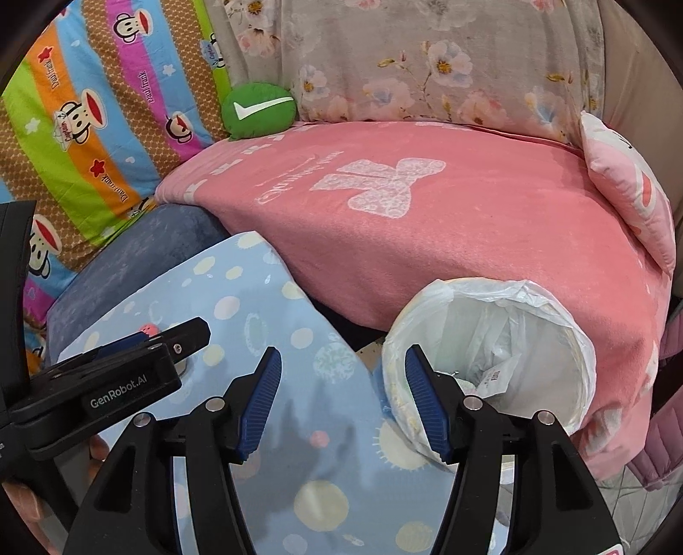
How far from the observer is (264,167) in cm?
66.8

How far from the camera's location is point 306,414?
252mm

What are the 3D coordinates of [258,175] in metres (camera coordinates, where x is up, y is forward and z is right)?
(0.294, 0.631, -0.225)

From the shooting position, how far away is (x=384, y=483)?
19.1 centimetres

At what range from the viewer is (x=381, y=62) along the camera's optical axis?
67.6 cm

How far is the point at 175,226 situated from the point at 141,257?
14.5 centimetres

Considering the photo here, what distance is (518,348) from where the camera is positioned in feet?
1.051

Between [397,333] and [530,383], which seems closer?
[397,333]

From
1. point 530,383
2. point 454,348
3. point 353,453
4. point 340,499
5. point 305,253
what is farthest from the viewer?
point 305,253

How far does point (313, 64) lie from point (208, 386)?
114.1cm

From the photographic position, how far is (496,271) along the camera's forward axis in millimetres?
307

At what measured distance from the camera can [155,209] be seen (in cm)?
83.3

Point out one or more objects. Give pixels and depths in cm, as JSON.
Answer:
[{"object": "white-lined bin", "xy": [490, 354], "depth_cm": 37.1}]

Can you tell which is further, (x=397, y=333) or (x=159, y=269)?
(x=159, y=269)

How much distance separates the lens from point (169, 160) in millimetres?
831

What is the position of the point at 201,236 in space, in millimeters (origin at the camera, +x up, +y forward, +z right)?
(155, 720, -436)

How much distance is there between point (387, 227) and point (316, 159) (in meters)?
0.382

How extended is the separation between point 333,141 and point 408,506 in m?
0.886
